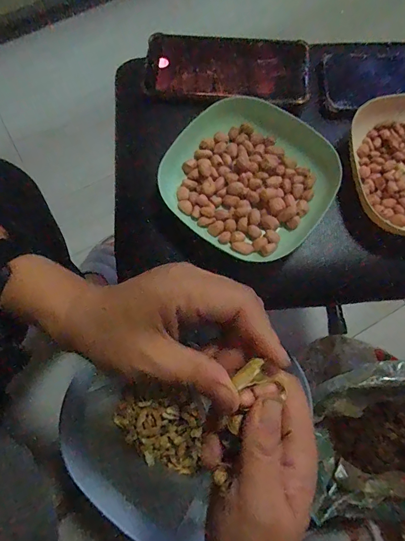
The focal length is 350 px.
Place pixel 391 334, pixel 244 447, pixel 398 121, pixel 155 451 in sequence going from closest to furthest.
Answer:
pixel 244 447 < pixel 398 121 < pixel 155 451 < pixel 391 334

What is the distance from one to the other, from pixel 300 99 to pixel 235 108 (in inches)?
2.67

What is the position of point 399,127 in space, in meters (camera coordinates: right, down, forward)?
(0.188, -0.136, 0.337)

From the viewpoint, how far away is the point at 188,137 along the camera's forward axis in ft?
1.03

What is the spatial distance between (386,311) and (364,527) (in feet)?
1.33

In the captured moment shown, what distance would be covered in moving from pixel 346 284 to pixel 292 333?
0.44 meters

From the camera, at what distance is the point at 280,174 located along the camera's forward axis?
32.1 centimetres

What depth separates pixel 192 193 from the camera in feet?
1.04

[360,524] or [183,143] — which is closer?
[183,143]

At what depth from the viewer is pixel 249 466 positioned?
7.08 inches

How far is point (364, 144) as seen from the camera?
33.5 centimetres

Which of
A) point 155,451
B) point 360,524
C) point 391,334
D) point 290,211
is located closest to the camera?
point 290,211

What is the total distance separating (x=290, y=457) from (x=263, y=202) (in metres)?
0.20

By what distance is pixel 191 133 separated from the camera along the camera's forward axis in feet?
1.03

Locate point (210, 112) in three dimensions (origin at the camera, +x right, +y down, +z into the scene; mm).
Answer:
(7, -142, 318)

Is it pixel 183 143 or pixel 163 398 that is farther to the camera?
pixel 163 398

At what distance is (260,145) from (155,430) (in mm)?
444

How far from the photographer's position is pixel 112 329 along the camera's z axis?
0.672 feet

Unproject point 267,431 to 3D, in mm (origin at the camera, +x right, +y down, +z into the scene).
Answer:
(34, 84, 183)

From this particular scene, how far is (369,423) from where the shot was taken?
0.62m

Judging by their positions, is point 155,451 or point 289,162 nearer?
point 289,162

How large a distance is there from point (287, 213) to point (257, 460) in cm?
20.0

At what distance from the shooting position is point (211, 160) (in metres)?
0.33
